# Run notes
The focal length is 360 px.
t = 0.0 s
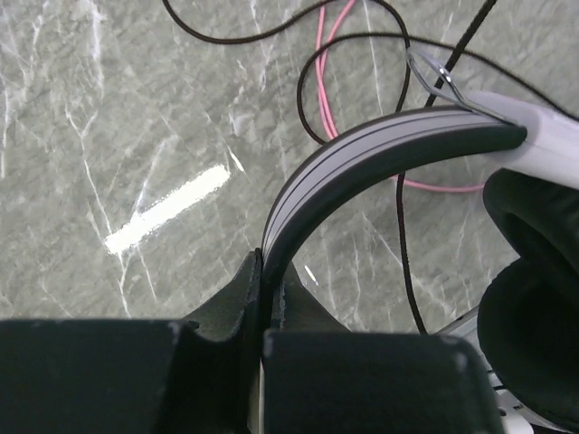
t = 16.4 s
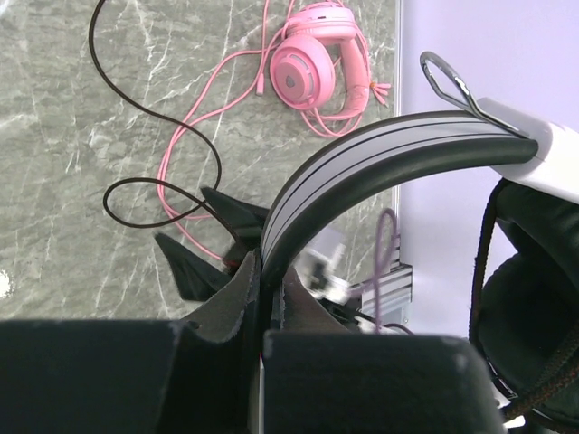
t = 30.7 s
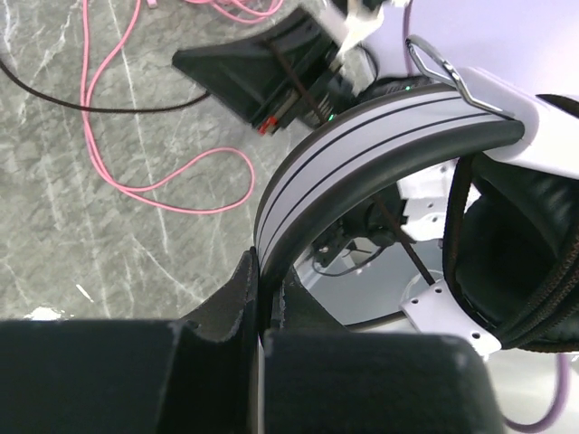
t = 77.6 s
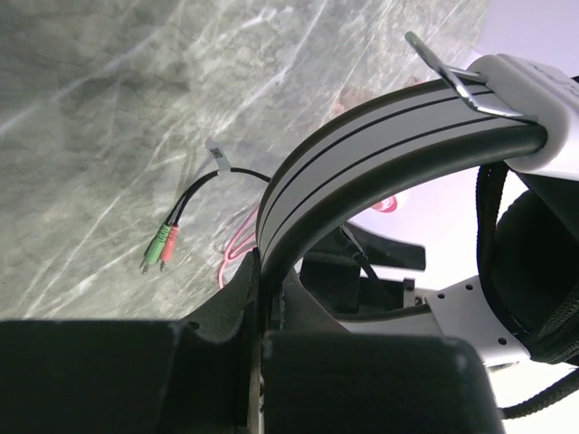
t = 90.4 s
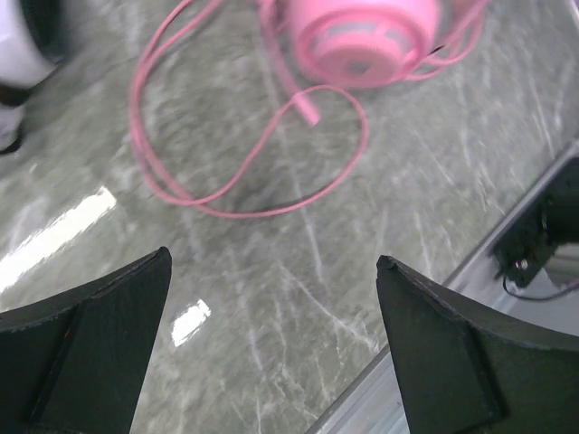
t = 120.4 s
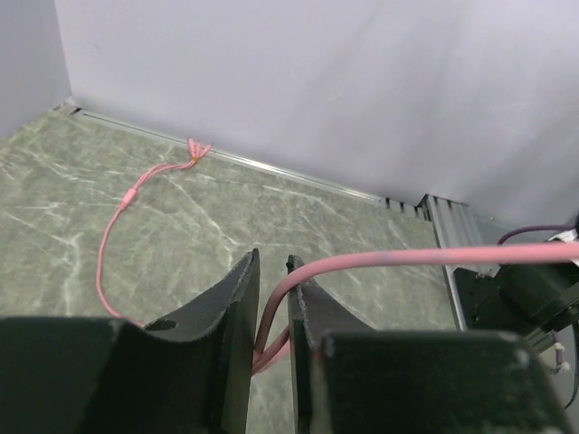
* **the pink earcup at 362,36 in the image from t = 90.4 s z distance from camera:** 21.5 centimetres
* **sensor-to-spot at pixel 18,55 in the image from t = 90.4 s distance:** 19.8 centimetres
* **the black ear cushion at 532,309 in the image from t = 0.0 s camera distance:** 17.2 centimetres
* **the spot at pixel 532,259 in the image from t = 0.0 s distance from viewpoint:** 14.3 centimetres
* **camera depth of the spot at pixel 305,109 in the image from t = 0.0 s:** 34.3 centimetres
